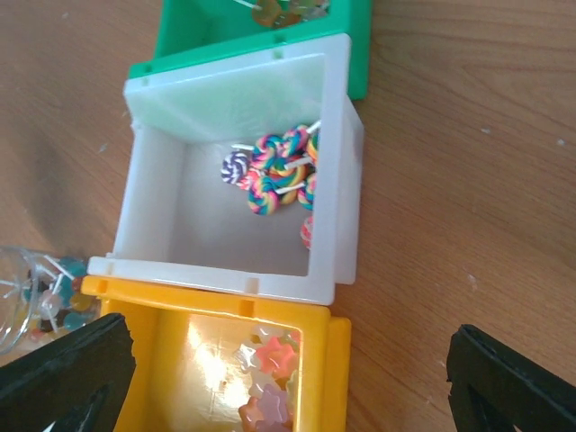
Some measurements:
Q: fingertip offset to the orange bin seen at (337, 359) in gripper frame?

Right 2.3 cm, down 7.2 cm, forward 5.9 cm.

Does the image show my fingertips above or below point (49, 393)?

Above.

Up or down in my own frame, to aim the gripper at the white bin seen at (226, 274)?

Down.

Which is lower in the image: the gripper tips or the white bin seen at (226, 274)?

The gripper tips.

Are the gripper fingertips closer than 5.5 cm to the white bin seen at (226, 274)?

No.

